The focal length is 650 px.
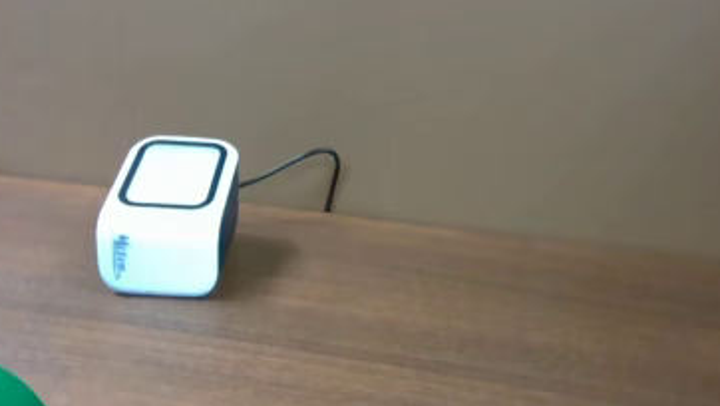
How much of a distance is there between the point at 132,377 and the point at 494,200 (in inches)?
14.28

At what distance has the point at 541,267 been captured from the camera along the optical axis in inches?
22.18

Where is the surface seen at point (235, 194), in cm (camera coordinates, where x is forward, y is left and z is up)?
(52.7, 9.9, 0.6)

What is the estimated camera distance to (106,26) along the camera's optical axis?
619 mm

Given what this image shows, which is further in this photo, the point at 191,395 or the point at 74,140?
the point at 74,140

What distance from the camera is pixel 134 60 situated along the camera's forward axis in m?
0.63

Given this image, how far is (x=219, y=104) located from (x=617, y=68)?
364 millimetres

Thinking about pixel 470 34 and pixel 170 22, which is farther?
pixel 170 22

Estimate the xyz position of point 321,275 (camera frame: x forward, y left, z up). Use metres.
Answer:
(0.532, 0.031, -0.060)

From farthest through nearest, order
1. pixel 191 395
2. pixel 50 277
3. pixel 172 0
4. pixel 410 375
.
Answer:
pixel 172 0
pixel 50 277
pixel 410 375
pixel 191 395

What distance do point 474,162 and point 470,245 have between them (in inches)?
3.09

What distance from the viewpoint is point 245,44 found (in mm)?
601

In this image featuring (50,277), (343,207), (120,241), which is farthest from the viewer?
(343,207)

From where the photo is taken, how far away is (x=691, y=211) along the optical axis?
587mm

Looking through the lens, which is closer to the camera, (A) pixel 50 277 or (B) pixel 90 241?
(A) pixel 50 277

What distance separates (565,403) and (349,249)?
245 mm

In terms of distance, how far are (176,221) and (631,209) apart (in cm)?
40.8

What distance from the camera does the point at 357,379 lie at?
409 mm

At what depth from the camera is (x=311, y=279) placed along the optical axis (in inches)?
20.66

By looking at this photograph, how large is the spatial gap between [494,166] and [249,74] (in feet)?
0.80

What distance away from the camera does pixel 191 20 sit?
60.2 centimetres

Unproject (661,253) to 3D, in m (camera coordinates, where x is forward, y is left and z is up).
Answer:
(0.602, -0.290, -0.049)

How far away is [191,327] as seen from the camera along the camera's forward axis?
454 mm
